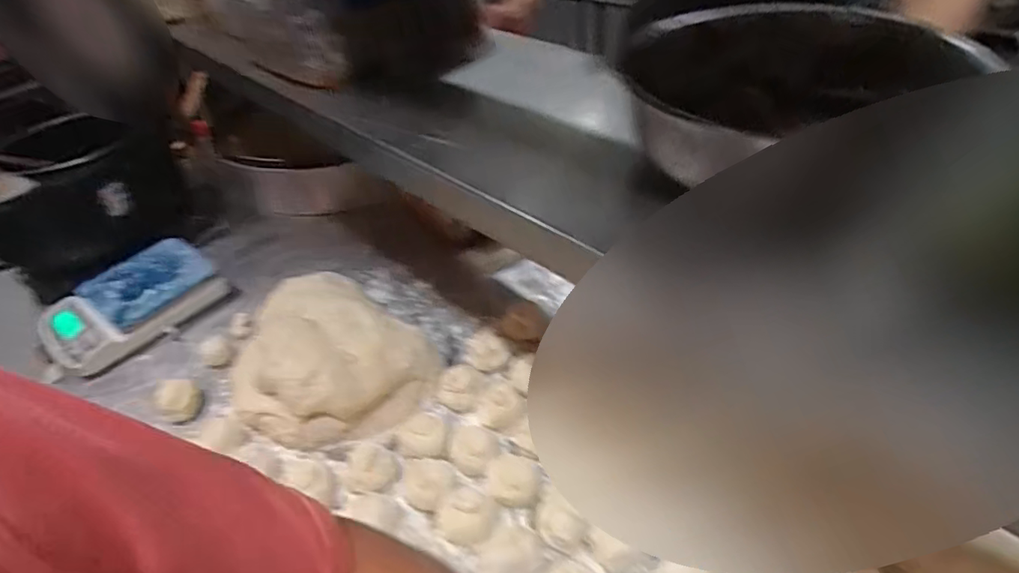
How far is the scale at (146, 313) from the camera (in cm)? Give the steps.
Endpoints: (48, 357), (207, 258)
True size ≈ 26.6 cm
Size in pixels = sqrt((207 - 48)^2 + (357 - 258)^2) = 187 px
Focal length ≈ 550 px
Depth = focal length * true size / size in pixels = 550 * 26.6 / 187 = 78.2 cm
